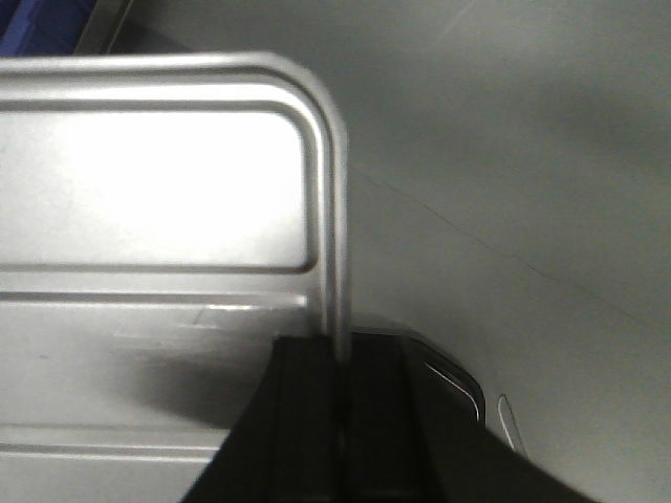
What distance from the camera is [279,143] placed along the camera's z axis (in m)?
0.104

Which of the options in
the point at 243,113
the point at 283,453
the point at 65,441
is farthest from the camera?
the point at 65,441

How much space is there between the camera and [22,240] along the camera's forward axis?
0.114 m

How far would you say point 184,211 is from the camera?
0.110 meters

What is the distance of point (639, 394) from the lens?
0.948 metres

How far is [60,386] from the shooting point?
13.0 cm

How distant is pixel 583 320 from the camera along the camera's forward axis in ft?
2.967

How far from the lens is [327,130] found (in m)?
0.101

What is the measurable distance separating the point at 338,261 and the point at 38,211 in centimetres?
6.5

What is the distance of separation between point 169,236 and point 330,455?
5.9cm

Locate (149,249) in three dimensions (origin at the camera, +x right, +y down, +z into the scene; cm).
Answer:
(-4.0, 0.3, 11.3)

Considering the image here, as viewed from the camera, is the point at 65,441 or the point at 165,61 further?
the point at 65,441

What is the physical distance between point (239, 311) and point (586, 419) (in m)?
0.996

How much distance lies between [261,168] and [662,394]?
1.013 metres

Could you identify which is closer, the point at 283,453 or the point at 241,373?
the point at 283,453

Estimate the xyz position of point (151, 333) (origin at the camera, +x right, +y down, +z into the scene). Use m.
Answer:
(-0.043, 0.023, 0.121)

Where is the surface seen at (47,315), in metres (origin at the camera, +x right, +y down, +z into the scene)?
(-0.067, 0.019, 0.122)

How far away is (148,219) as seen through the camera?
0.111m

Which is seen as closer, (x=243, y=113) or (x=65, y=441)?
(x=243, y=113)

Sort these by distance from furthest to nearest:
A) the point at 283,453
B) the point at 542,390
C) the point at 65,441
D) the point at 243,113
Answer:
the point at 542,390 → the point at 65,441 → the point at 243,113 → the point at 283,453

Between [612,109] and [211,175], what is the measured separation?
1.010m

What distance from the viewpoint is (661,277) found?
35.60 inches

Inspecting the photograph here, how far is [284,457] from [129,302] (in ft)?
0.201
